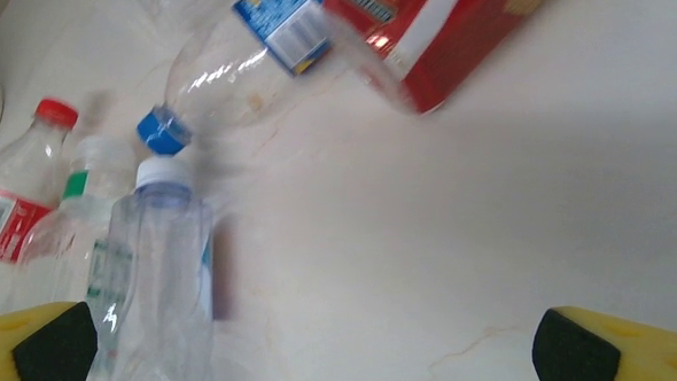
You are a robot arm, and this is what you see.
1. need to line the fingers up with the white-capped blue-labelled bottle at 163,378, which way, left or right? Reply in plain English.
For alignment with the white-capped blue-labelled bottle at 163,378, the direction of travel is left.
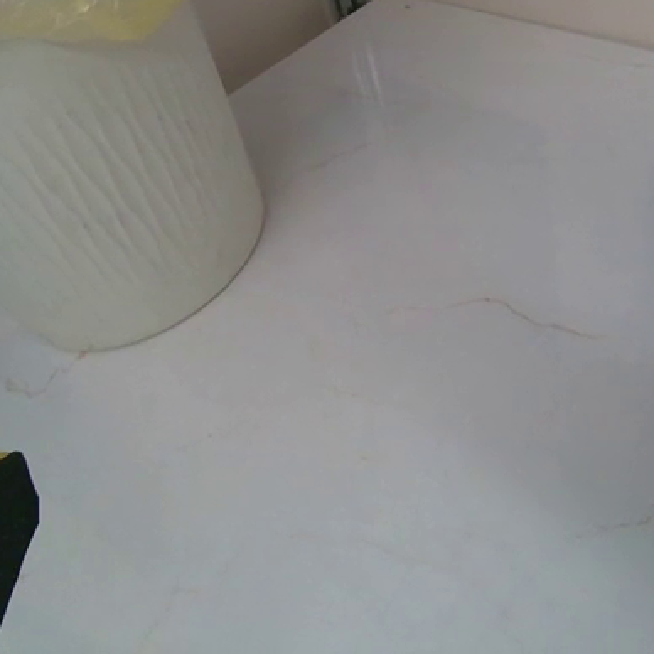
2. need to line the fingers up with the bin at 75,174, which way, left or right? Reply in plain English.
For alignment with the bin at 75,174, the direction of travel is left.
